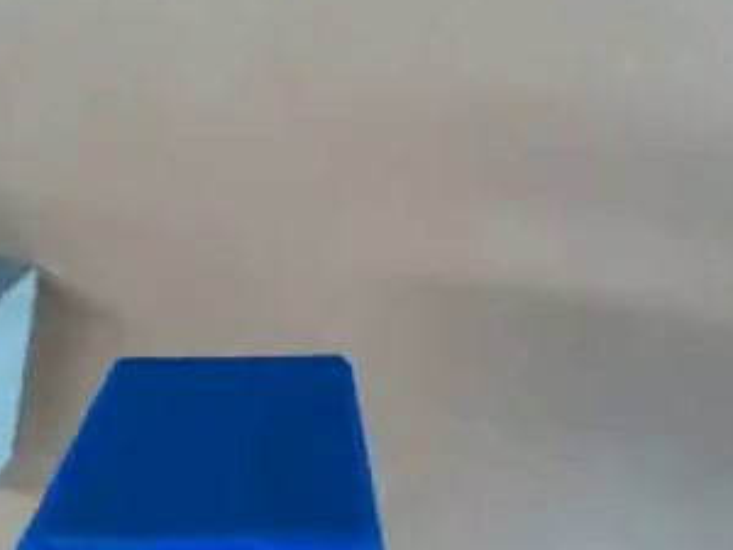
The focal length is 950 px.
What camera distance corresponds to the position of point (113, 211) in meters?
0.363

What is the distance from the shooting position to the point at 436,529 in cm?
40.3

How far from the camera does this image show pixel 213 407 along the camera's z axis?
0.155 m

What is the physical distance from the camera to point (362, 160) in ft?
1.168

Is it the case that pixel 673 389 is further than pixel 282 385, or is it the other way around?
pixel 673 389

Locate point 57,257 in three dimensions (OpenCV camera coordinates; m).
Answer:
(-0.123, -0.007, 0.369)

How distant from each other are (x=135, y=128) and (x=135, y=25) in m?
0.038

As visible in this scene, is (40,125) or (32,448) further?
(32,448)

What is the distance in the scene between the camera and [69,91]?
0.349 m

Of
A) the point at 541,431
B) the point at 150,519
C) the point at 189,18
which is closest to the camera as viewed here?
the point at 150,519

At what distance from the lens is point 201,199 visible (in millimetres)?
361

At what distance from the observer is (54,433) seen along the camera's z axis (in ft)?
1.289

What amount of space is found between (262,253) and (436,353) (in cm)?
7.9

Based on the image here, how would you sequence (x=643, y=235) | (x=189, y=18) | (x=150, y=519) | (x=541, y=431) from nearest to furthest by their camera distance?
1. (x=150, y=519)
2. (x=189, y=18)
3. (x=643, y=235)
4. (x=541, y=431)

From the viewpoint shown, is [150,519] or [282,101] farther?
[282,101]

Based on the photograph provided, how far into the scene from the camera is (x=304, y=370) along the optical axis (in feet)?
0.567

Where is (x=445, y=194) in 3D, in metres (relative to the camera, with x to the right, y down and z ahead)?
(0.029, -0.030, 0.360)

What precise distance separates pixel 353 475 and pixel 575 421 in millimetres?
270

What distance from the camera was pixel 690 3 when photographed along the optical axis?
339mm

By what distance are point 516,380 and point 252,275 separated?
11.2 centimetres

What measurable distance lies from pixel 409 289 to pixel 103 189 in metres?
0.124

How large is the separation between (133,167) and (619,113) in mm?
180

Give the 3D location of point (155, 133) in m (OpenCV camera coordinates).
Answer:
(-0.080, -0.053, 0.353)
